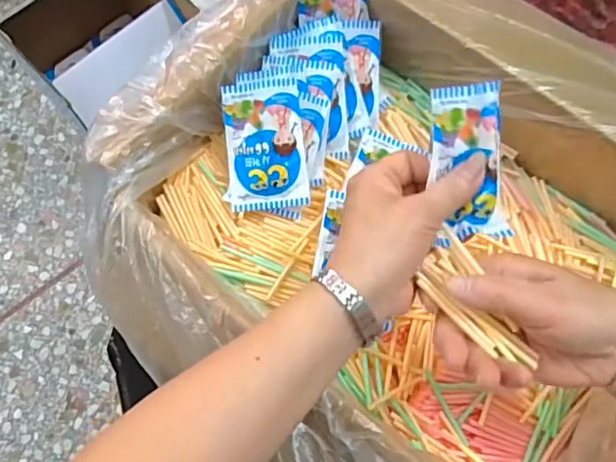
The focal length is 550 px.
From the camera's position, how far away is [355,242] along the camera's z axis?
0.331 metres

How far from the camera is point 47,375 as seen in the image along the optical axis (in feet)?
3.498

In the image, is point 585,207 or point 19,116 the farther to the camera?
point 19,116

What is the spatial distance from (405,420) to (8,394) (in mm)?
926

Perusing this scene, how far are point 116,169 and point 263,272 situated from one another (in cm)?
14.5

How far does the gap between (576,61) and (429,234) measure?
24.6 centimetres

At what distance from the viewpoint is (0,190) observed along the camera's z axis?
119.0 cm

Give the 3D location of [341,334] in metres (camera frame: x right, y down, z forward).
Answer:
(0.019, 0.060, 0.324)

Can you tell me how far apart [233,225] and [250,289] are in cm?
5.9

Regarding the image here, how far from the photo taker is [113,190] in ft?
1.356

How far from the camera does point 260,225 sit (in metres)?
0.479

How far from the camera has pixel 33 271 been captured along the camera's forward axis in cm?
111.1

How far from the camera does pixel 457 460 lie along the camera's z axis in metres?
0.424

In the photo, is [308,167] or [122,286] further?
[308,167]

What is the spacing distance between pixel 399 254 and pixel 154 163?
21.4 cm

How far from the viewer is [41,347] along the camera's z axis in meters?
1.079

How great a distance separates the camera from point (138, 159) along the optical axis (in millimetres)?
423

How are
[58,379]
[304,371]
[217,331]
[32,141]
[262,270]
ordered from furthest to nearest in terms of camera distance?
[32,141] → [58,379] → [262,270] → [217,331] → [304,371]

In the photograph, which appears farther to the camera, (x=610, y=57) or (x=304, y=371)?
(x=610, y=57)

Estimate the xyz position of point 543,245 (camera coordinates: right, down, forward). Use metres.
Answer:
(0.202, 0.012, 0.493)

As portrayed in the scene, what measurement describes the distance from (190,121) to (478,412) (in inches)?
12.86

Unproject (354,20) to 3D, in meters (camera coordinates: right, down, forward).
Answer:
(0.039, -0.182, 0.484)

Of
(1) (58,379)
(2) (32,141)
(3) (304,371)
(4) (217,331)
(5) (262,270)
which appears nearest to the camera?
(3) (304,371)
